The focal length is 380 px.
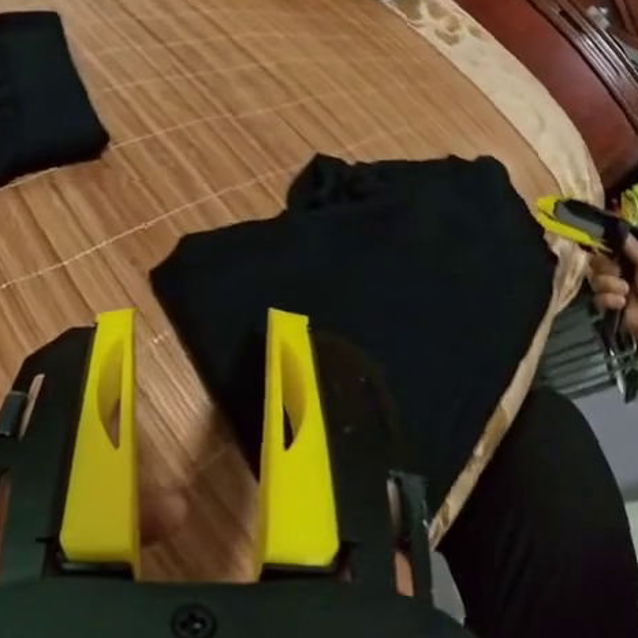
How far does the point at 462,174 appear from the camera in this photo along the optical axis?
50.6 cm

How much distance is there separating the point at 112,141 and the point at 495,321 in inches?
16.35

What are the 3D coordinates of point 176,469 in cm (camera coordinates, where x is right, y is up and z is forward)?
(-8.0, -8.9, 20.5)

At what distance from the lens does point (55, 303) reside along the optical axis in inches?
7.78

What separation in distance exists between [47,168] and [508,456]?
56.2 centimetres

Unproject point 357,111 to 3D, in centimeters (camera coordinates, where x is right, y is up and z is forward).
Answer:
(6.4, 26.8, 47.6)

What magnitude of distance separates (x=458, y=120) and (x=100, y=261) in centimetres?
67.8

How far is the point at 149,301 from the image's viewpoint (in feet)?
0.77

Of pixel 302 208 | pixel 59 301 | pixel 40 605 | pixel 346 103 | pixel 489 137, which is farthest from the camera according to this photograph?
pixel 489 137

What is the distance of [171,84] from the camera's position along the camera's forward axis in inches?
12.82

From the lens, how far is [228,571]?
0.650ft

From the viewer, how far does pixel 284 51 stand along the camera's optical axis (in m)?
0.46

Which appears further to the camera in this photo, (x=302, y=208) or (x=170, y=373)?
(x=302, y=208)

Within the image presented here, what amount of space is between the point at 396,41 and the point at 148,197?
2.449 feet

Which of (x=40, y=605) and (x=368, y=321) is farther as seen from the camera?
(x=368, y=321)

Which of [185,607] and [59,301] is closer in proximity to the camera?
[185,607]

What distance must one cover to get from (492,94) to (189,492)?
1.06 m

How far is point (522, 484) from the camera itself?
422 millimetres

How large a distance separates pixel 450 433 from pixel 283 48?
50.5 cm

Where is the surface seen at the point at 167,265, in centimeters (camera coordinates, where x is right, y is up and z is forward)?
(-10.2, 3.8, 24.7)

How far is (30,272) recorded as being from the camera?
0.19 m

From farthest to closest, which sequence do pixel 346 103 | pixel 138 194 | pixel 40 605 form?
pixel 346 103, pixel 138 194, pixel 40 605

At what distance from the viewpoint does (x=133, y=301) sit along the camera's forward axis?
227mm
